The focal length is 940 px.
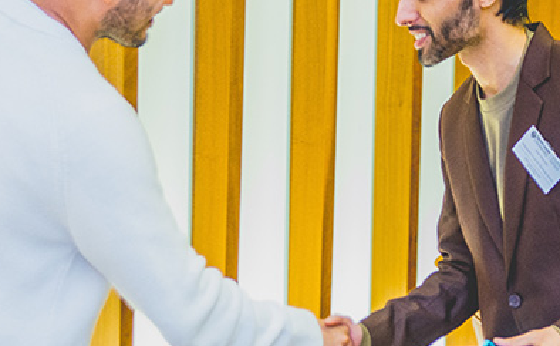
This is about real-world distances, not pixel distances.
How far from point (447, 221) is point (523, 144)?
40 cm

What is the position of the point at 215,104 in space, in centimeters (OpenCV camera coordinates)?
(-20, -21, 289)

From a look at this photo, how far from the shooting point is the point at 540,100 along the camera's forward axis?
2.03 meters

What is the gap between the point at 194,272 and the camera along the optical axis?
60.7 inches

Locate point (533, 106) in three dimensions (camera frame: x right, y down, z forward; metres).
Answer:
(0.55, -0.14, 2.03)

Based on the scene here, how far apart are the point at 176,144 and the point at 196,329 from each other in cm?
138

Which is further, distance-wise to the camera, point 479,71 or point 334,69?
point 334,69

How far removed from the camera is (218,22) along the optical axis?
2868mm

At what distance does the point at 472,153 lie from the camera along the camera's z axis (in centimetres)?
217

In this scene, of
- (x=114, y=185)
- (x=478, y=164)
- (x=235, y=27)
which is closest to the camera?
(x=114, y=185)

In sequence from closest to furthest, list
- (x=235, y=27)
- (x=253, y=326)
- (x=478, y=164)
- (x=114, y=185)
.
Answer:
(x=114, y=185)
(x=253, y=326)
(x=478, y=164)
(x=235, y=27)

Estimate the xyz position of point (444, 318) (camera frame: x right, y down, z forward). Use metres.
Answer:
(0.40, 0.35, 2.32)

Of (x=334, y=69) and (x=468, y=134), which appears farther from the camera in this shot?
(x=334, y=69)

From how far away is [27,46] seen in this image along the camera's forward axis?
1.39 metres

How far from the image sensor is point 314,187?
312 cm

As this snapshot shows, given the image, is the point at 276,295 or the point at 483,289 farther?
the point at 276,295

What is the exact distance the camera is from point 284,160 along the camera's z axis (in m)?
3.12

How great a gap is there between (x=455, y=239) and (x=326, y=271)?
893mm

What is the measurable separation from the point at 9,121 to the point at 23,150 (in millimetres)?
45

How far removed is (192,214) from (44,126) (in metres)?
1.56

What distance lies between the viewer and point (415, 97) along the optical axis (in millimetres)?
3343

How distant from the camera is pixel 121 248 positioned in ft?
4.67

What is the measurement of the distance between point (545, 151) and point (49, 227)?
3.60 feet
